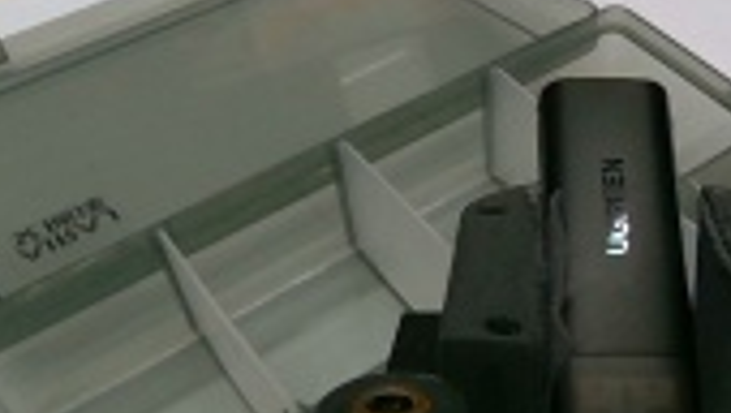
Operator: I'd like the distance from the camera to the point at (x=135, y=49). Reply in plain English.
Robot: Maybe 337 millimeters.
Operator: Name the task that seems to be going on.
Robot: placing a black stick into a compartment box
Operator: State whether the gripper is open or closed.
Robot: The gripper appears to be closed around a black stick.
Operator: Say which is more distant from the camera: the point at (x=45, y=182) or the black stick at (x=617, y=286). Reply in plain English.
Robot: The point at (x=45, y=182), I'd say.
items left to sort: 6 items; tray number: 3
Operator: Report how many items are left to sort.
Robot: 6 items
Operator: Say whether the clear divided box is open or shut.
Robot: it looks open
